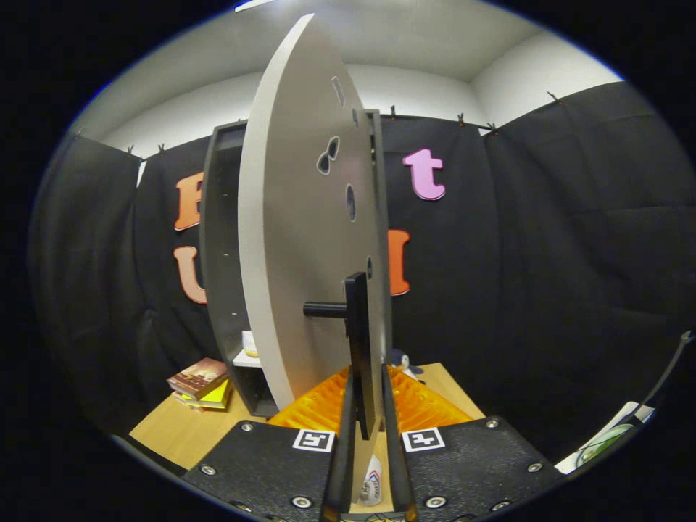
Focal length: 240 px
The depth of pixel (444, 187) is 686 mm.
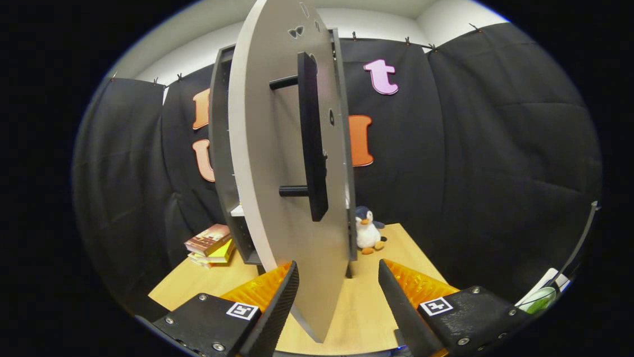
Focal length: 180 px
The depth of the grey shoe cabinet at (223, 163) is 478 mm.
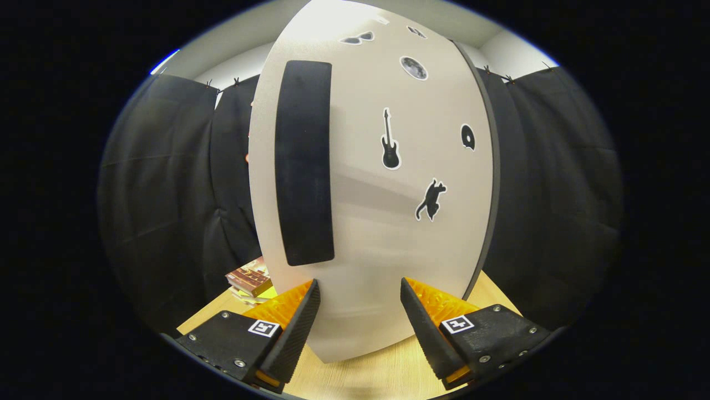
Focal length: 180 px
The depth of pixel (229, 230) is 844 mm.
